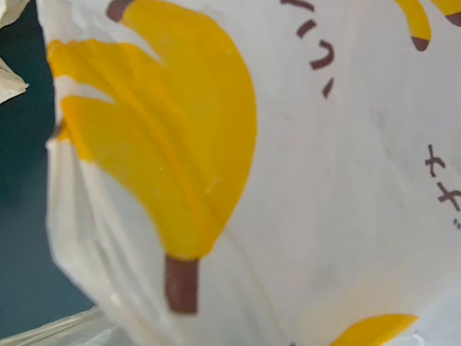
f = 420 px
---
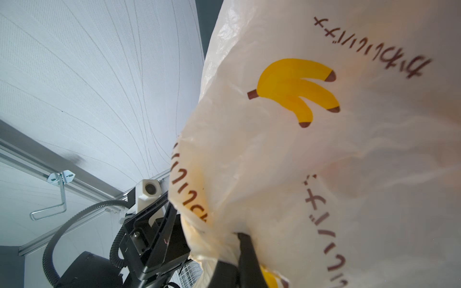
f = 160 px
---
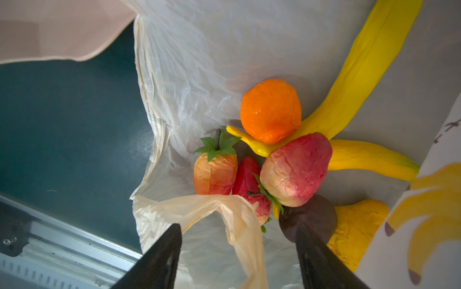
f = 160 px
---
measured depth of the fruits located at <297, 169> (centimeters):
14.5
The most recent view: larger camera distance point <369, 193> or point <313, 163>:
point <369, 193>
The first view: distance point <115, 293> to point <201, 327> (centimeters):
1.8
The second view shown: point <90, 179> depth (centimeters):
62.5
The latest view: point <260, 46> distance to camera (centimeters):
17.7
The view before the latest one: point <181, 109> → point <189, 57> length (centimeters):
20.1
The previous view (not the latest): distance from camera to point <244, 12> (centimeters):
15.1
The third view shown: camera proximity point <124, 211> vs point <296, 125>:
point <296, 125>
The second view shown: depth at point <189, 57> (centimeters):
55.9
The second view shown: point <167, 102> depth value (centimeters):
62.2
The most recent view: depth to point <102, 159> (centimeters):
21.3
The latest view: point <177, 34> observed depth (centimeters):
17.7
